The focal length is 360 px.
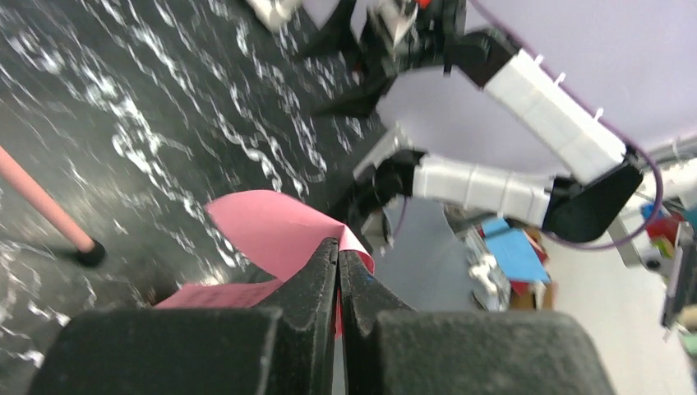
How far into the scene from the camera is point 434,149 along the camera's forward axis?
872 mm

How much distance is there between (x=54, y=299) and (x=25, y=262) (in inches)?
1.66

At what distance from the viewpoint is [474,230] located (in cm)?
97.2

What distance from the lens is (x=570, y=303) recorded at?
105.40 inches

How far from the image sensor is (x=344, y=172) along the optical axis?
2.246 ft

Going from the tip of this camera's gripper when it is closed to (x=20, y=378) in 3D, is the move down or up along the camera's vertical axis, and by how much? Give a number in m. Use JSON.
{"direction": "down", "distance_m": 0.130}

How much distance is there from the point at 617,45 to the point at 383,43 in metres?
0.465

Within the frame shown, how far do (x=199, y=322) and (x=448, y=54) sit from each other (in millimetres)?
475

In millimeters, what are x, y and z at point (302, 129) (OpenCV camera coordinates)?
(-70, -128, 639)

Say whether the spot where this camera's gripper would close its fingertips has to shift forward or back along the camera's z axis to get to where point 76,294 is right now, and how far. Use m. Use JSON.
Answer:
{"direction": "forward", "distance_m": 0.188}

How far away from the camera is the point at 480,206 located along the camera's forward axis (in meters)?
0.531

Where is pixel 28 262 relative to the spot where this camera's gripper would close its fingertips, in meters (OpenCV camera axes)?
(-0.284, 0.039, 0.171)

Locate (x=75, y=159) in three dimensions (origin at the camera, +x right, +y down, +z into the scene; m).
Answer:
(-0.284, -0.044, 0.373)

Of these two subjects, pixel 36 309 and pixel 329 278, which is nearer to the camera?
pixel 329 278

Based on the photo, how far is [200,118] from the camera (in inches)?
19.55

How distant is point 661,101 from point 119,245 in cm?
85.9

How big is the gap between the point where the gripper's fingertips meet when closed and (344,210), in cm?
48.5

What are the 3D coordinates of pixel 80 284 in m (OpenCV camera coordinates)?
(-0.256, 0.081, 0.342)

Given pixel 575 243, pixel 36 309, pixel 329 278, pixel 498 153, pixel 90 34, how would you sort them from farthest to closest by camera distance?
pixel 498 153 → pixel 575 243 → pixel 90 34 → pixel 36 309 → pixel 329 278

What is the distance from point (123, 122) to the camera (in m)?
0.422

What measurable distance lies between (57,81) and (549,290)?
128.07 inches

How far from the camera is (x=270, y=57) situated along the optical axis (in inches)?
25.20

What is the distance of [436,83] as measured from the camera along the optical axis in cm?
77.3

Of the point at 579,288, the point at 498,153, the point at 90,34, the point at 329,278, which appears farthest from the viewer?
the point at 579,288

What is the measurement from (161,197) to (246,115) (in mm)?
197

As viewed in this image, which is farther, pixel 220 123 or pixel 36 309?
pixel 220 123

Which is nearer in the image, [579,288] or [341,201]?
[341,201]
